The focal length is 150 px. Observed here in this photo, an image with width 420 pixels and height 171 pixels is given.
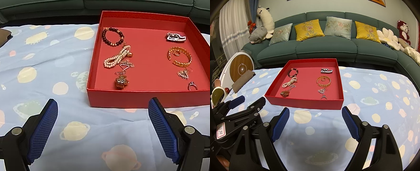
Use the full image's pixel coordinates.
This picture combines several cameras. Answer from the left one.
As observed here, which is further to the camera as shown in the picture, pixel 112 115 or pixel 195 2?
pixel 195 2

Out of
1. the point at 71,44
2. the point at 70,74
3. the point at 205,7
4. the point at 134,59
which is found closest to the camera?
the point at 70,74

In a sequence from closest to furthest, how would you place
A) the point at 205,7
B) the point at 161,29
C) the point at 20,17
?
the point at 161,29
the point at 205,7
the point at 20,17

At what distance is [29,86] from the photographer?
10.10 inches

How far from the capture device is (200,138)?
64 mm

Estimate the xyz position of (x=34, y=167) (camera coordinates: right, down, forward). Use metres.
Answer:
(-0.098, 0.121, 0.169)

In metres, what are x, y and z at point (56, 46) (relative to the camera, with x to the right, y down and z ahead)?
(-0.115, -0.091, 0.326)

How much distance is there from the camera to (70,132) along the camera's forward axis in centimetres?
20.6

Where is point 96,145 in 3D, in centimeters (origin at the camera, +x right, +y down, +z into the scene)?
(-1.2, 8.4, 19.5)

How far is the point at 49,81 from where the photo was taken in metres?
0.265

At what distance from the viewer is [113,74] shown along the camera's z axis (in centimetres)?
27.1

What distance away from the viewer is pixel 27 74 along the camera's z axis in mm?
275

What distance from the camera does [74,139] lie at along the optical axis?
7.87 inches

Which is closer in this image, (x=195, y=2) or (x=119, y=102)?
(x=119, y=102)

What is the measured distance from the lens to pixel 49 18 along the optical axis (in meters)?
1.016

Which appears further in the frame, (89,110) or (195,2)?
(195,2)

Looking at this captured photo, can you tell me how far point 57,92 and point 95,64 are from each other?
3.26 inches

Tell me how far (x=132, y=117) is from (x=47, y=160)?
0.460 feet

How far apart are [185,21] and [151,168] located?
35.6 centimetres

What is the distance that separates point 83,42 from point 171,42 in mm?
216

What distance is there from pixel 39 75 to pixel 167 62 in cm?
26.3

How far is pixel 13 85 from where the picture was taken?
25.7 centimetres

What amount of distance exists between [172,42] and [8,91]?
387 millimetres
